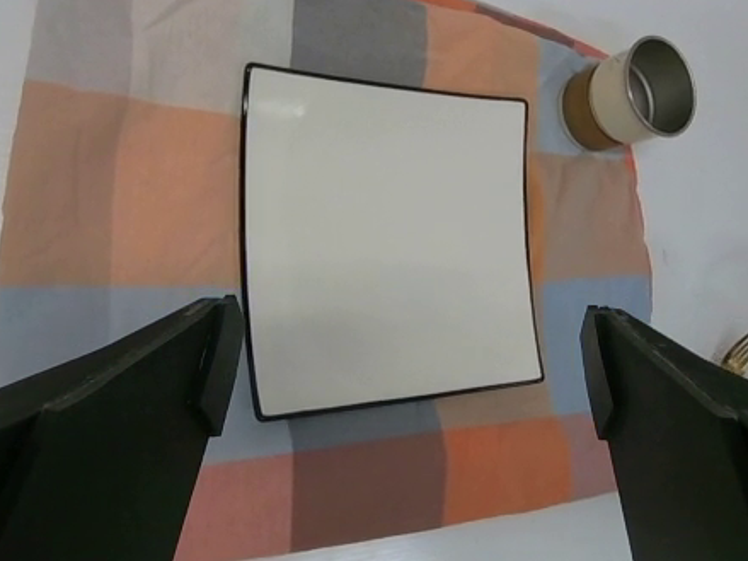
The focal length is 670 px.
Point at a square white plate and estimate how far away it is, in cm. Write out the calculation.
Position in the image: (384, 193)
Edge pixels: (380, 86), (396, 399)
Span in the image = sqrt((396 - 380)**2 + (399 - 86)**2) = 313 px
True span ~ 20.8 cm
Distance from the camera = focal length * true span / span in the image = 670 * 20.8 / 313 = 44.5 cm
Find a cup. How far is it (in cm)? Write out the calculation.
Position in the image: (598, 109)
Edge pixels: (562, 106), (692, 80)
Span in the image = sqrt((692 - 562)**2 + (106 - 80)**2) = 133 px
True span ~ 10.2 cm
Distance from the camera = focal length * true span / span in the image = 670 * 10.2 / 133 = 51.4 cm
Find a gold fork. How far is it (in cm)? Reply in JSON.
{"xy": [738, 357], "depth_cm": 63.4}
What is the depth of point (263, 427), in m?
0.392
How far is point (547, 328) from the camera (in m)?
0.511
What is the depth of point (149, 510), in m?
0.111
